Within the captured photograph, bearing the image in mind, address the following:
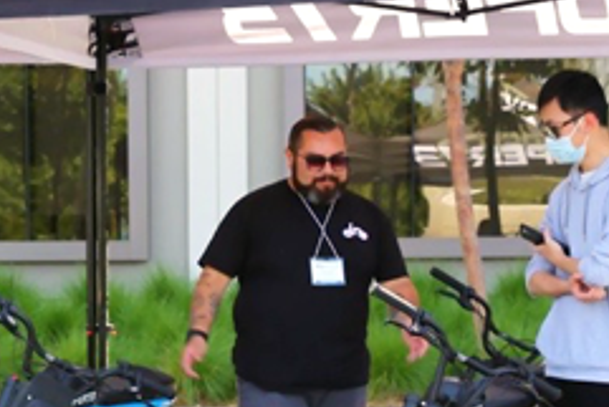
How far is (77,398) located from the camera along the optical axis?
263 inches

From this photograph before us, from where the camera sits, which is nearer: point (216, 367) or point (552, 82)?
point (552, 82)

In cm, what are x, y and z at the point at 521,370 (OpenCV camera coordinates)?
(68, 52, 651)

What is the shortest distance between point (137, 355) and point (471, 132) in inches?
159

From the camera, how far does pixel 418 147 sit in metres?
17.1

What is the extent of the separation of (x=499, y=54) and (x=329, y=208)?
2421 millimetres

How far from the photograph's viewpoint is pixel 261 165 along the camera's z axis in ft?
56.3

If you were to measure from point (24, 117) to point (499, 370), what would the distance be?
11.6 meters

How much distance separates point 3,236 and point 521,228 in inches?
448

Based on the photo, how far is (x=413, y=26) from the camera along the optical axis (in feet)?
30.8

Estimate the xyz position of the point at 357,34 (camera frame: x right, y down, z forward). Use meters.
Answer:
(0.24, -0.76, 9.39)

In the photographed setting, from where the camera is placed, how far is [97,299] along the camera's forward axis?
9.23m

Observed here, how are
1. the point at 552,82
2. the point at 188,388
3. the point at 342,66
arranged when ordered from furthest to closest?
the point at 342,66
the point at 188,388
the point at 552,82

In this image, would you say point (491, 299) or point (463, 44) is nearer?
point (463, 44)

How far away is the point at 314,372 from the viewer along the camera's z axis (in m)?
7.15

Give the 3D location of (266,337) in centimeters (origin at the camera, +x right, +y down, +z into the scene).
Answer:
(-13, 46, 718)

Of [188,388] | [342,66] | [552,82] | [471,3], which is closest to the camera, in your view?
[552,82]

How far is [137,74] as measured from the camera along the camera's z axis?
17.1 meters

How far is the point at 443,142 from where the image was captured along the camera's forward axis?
17111 mm

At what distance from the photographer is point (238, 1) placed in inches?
257

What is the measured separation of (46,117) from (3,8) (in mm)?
10888

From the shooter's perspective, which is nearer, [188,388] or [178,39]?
[178,39]

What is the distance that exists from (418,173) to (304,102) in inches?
43.4
